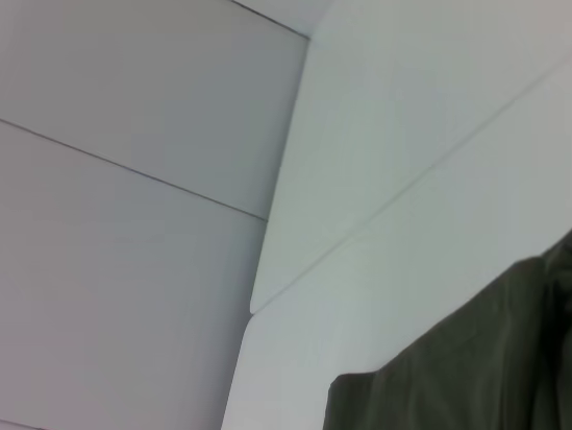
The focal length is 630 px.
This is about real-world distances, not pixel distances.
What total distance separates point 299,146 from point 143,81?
0.912 feet

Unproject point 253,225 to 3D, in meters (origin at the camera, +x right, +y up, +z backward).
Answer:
(-0.053, -0.018, -1.030)

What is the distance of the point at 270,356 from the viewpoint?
2.506 ft

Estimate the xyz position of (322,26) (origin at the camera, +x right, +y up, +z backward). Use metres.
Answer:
(0.066, 0.339, -1.141)

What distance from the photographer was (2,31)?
97.4 cm

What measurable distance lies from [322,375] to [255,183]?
1.691 feet

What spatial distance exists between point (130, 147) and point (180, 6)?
0.289 metres

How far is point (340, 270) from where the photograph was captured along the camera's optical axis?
2.112ft

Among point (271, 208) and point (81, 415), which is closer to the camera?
point (81, 415)

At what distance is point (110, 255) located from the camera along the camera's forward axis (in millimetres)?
929

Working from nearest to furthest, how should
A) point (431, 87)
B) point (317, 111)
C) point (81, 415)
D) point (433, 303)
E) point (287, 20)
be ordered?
point (433, 303)
point (431, 87)
point (81, 415)
point (317, 111)
point (287, 20)

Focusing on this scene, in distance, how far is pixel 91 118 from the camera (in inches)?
38.80

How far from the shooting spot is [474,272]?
41.3cm

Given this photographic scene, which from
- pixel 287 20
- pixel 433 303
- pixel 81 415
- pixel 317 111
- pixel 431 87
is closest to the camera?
pixel 433 303

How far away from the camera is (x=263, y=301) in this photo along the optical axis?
34.63 inches

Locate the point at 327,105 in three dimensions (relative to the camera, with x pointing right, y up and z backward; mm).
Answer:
(62, 161, -930)

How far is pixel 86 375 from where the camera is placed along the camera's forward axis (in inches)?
33.99

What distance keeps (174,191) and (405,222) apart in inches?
21.20

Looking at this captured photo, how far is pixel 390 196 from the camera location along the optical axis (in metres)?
0.592

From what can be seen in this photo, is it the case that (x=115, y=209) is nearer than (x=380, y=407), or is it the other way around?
(x=380, y=407)

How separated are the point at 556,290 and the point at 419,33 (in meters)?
0.450

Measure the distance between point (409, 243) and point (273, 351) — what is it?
0.302 meters

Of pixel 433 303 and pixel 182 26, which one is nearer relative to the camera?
pixel 433 303
